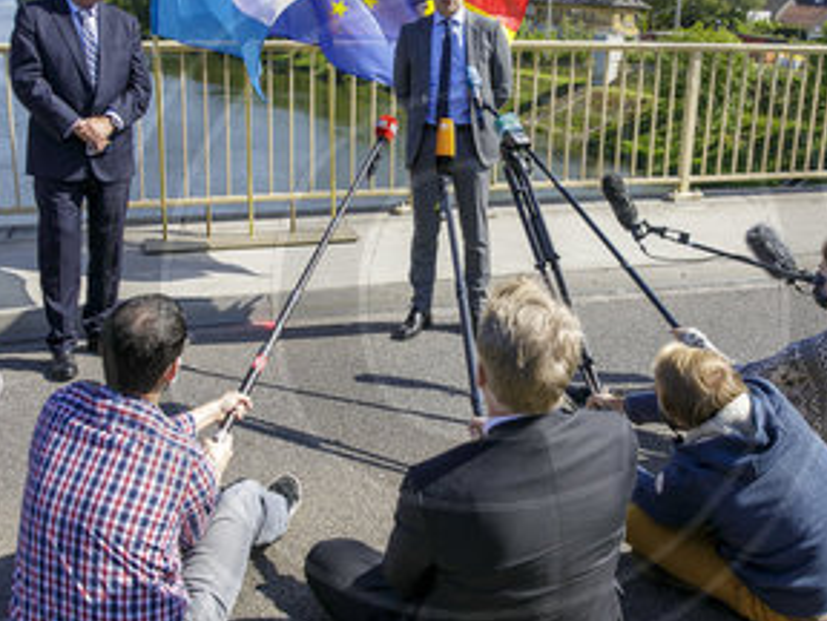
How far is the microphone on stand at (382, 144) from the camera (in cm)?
487.5
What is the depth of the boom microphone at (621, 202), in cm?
478.9
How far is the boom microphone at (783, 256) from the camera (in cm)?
457.4
